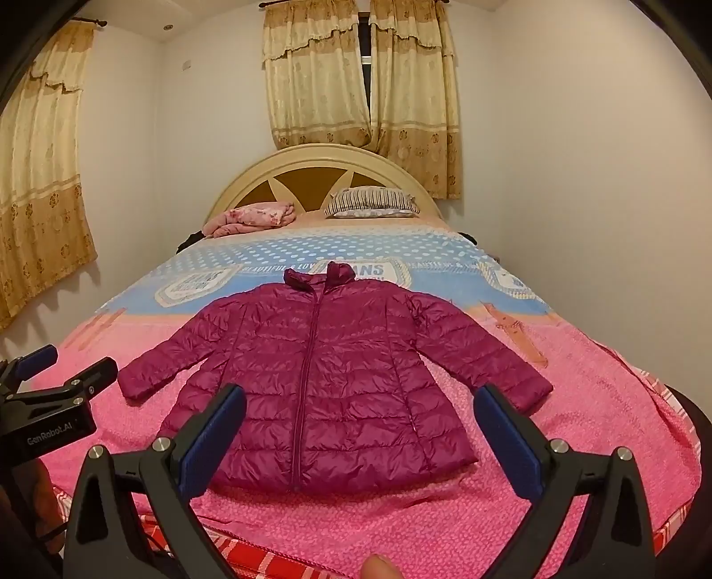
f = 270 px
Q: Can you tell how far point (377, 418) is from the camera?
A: approx. 0.34 meters
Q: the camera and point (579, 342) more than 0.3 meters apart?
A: yes
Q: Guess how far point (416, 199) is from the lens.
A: approx. 1.91 meters
